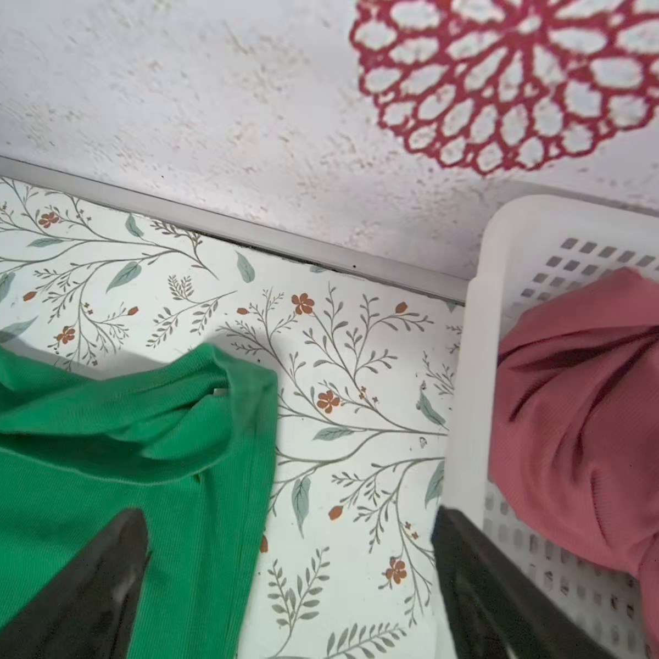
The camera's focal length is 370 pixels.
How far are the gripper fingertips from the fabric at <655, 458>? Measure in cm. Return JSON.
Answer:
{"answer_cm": 21.8}
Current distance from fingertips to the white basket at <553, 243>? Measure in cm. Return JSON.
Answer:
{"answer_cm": 21.6}
